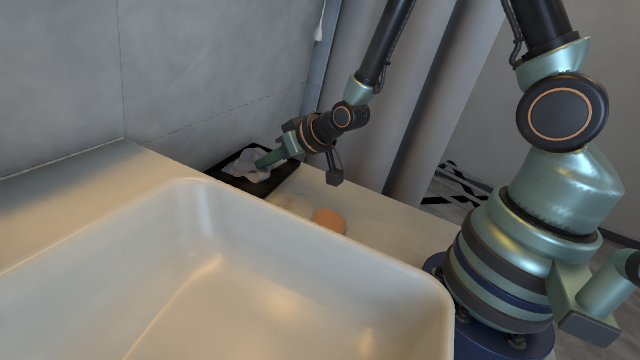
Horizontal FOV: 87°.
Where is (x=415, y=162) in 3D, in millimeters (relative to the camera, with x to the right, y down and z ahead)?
(253, -46, 888)

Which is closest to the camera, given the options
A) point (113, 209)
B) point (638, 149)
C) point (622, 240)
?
point (113, 209)

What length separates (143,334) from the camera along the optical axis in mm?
309

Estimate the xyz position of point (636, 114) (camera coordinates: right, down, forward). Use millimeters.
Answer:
(2092, -433, 2220)

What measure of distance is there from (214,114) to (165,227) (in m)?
0.284

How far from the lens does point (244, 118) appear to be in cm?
69.5

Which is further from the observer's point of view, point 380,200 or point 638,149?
point 638,149

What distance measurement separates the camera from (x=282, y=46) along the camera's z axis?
72.9cm

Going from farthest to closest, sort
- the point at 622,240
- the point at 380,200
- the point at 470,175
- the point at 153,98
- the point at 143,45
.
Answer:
the point at 622,240
the point at 470,175
the point at 380,200
the point at 153,98
the point at 143,45

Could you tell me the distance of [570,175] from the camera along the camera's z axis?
1.057 feet

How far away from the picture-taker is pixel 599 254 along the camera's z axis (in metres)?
2.352

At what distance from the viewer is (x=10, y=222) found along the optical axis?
27.2 cm

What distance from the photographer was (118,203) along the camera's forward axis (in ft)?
1.051

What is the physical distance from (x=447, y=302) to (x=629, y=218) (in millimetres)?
3066

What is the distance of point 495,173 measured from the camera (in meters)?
2.692

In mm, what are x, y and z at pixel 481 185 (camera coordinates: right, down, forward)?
(1327, 45, 2760)

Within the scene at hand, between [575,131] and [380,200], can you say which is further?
[380,200]

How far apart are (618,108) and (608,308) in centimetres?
269.5

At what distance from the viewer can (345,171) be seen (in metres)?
1.026

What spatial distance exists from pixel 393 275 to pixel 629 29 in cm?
271.5

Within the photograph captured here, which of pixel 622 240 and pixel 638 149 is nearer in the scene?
pixel 638 149

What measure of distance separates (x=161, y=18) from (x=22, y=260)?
30.6 centimetres

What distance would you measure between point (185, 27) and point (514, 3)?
395mm
